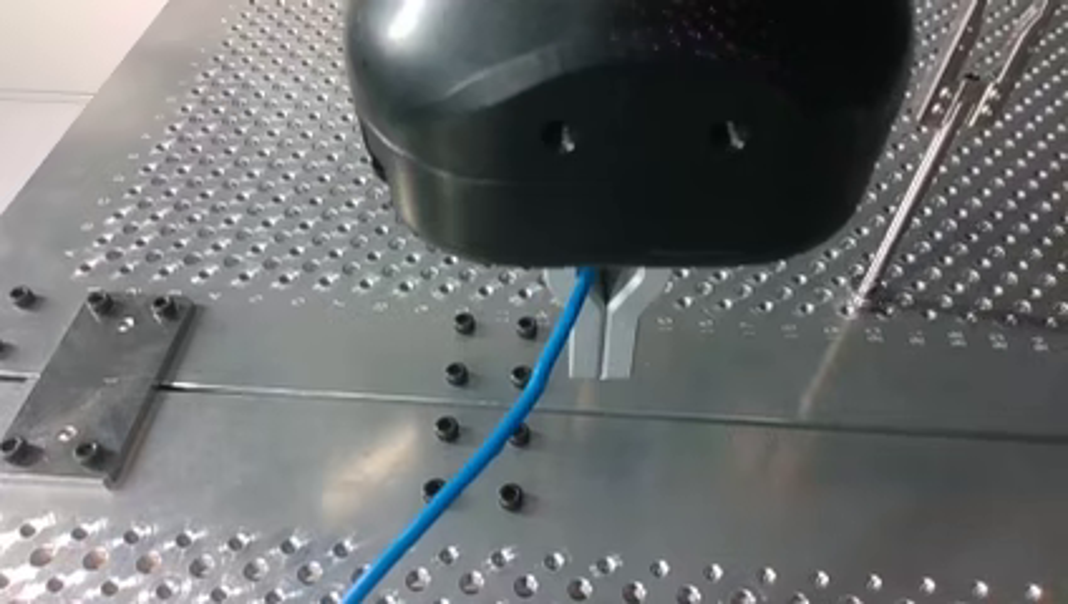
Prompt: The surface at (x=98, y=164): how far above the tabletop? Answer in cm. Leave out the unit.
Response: 0.0

